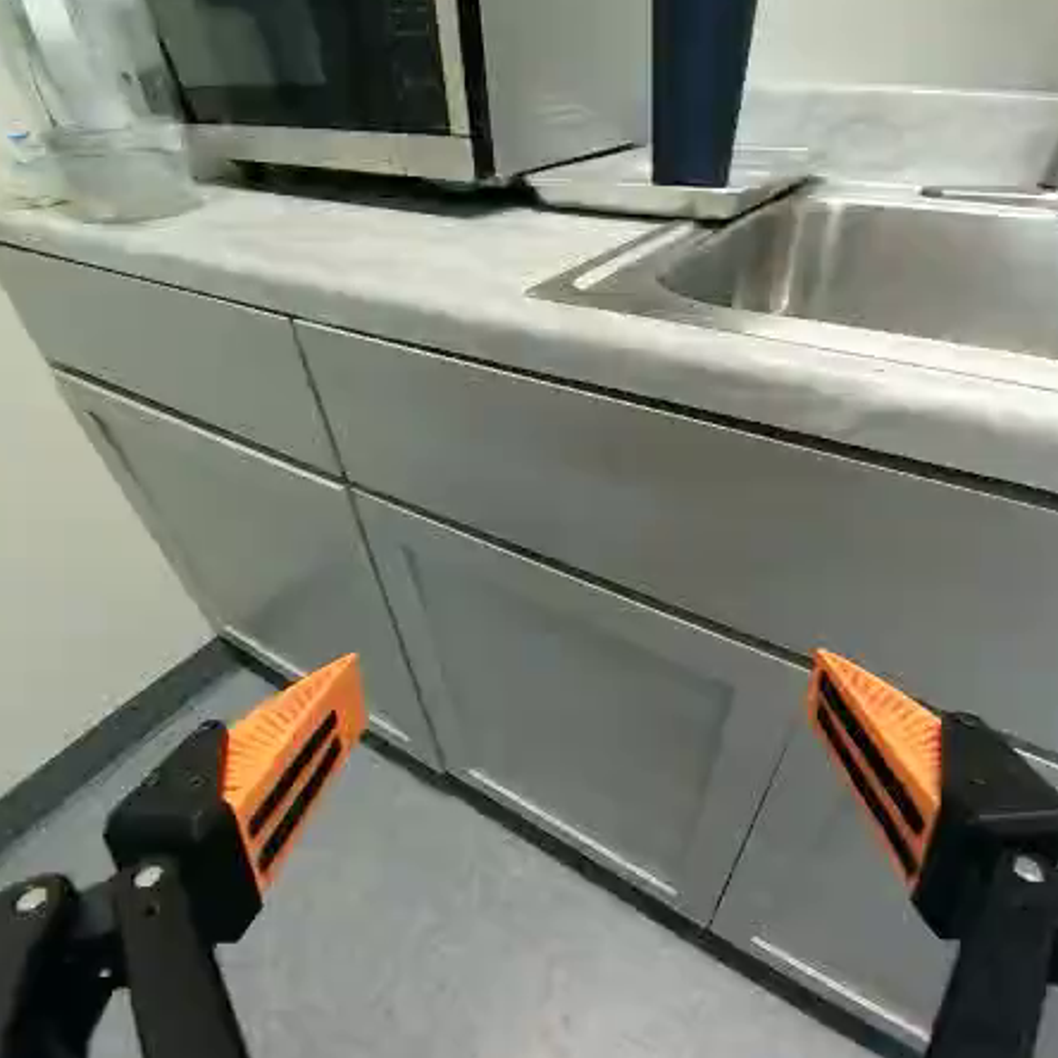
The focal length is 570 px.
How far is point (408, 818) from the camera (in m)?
0.96
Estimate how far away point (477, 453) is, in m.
0.43
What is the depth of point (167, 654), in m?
1.14
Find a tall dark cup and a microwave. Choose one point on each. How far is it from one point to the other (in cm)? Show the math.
Tall dark cup: at (706, 5), depth: about 43.4 cm
Microwave: at (451, 65), depth: about 46.6 cm
Gap in the image plane: about 20.6 cm
Depth gap = 46.6 - 43.4 = 3.2 cm
Total distance = sqrt(gap in the image plane^2 + depth gap^2) = sqrt(20.6^2 + 3.2^2) = 20.8 cm
